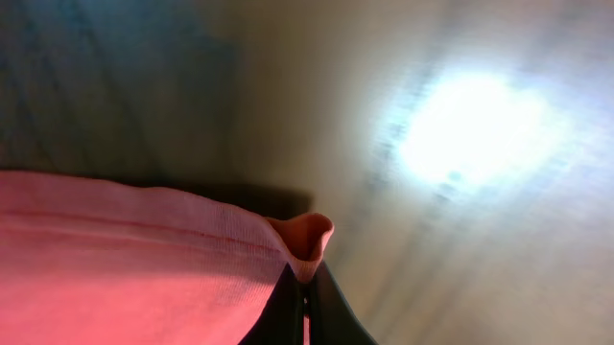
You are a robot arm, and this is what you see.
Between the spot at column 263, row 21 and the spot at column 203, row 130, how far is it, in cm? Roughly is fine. 3 centimetres
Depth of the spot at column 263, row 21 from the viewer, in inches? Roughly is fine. 3 inches
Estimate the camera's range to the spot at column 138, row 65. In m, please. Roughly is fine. 0.07 metres
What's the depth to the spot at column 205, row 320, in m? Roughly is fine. 0.12 metres
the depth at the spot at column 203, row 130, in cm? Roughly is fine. 8 centimetres
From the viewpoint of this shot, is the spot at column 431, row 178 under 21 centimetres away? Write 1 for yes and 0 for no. 1
